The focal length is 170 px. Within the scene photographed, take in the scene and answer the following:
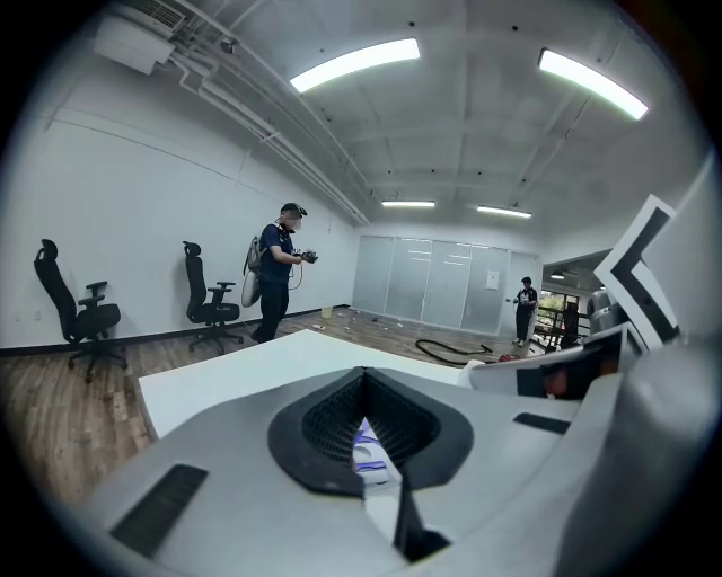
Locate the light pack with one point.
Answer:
(370,460)

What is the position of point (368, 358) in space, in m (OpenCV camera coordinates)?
(0.023, 0.221, 0.494)

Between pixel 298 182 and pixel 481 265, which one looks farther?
pixel 481 265

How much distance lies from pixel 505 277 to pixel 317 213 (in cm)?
464.2

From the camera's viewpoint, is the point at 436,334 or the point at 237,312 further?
the point at 436,334

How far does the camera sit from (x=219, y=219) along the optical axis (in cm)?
167.5

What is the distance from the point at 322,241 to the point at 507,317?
4.745 meters

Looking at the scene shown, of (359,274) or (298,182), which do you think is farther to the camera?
(359,274)

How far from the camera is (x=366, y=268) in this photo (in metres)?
4.798

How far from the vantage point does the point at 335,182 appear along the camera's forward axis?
10.928 ft

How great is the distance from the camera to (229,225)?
181.3 cm

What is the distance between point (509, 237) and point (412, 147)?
10.545 feet

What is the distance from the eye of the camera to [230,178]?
1.666m

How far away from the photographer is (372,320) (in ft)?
12.421

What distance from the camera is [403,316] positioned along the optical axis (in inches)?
171.67

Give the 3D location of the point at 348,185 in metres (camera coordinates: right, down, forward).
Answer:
(-0.307, -2.455, 3.763)

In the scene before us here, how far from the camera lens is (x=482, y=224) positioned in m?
3.671

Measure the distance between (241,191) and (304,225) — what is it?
4.317ft
